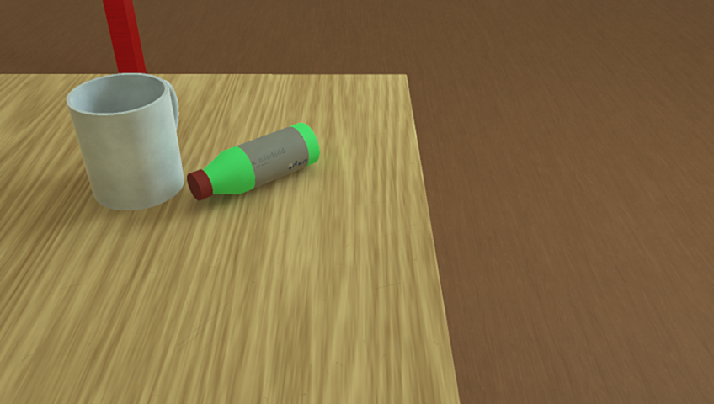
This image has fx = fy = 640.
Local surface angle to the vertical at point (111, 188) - 1 degree
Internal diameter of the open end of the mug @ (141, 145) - 9.0cm
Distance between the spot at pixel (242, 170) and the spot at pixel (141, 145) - 10.0cm
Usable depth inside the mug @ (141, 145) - 10.3cm
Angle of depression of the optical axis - 35 degrees
